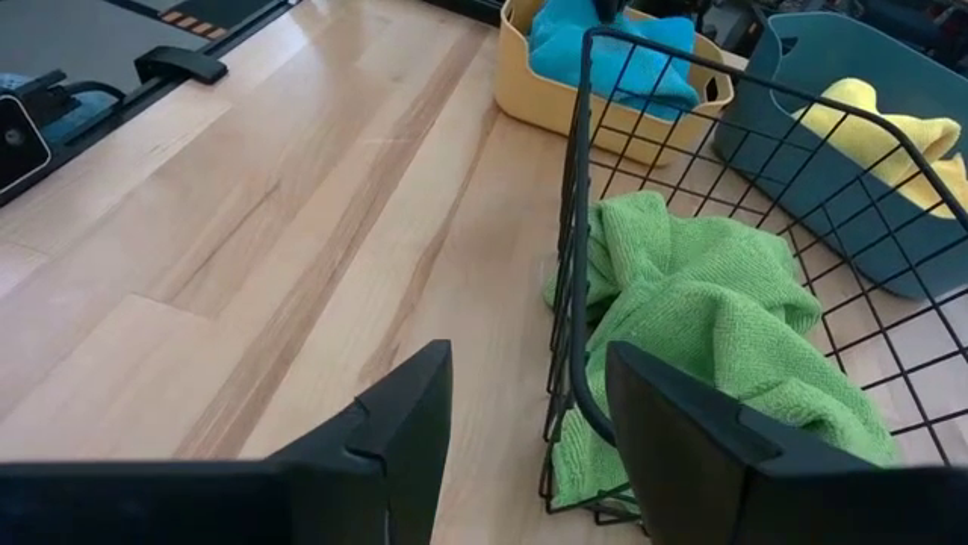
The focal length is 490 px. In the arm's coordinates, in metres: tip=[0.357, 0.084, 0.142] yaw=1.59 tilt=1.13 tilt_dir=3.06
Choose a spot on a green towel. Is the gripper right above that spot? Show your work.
Green towel: at (714, 309)
Going straight down, the gripper lands at: (444, 540)
Error right in the image ≈ 0.114 m
Error up in the image ≈ 0.086 m
Image right, in the arm's axes = (cos(yaw), sin(yaw)) = (cos(1.59), sin(1.59)) = (-0.019, 1.000)
Image up, in the arm's axes = (-sin(yaw), cos(yaw)) = (-1.000, -0.019)
Move = error right × image right + error up × image up = 0.114 × (-0.019, 1.000) + 0.086 × (-1.000, -0.019) = (-0.088, 0.112) m
Target = tip + move = (0.357, 0.084) + (-0.088, 0.112) = (0.269, 0.196) m
Length of the move = √((-0.088)² + 0.112²) = 0.142 m
Lined up (within 0.02 m)? 0.142 ≥ 0.02, so no
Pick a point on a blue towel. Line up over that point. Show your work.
Blue towel: at (552, 31)
Going straight down, the gripper lands at: (444, 540)
Error right in the image ≈ 0.056 m
Error up in the image ≈ 0.361 m
Image right, in the arm's axes = (cos(yaw), sin(yaw)) = (cos(1.59), sin(1.59)) = (-0.019, 1.000)
Image up, in the arm's axes = (-sin(yaw), cos(yaw)) = (-1.000, -0.019)
Move = error right × image right + error up × image up = 0.056 × (-0.019, 1.000) + 0.361 × (-1.000, -0.019) = (-0.362, 0.049) m
Target = tip + move = (0.357, 0.084) + (-0.362, 0.049) = (-0.005, 0.133) m
Length of the move = √((-0.362)² + 0.049²) = 0.365 m
Lined up before moving (within 0.02 m)? 0.365 ≥ 0.02, so no
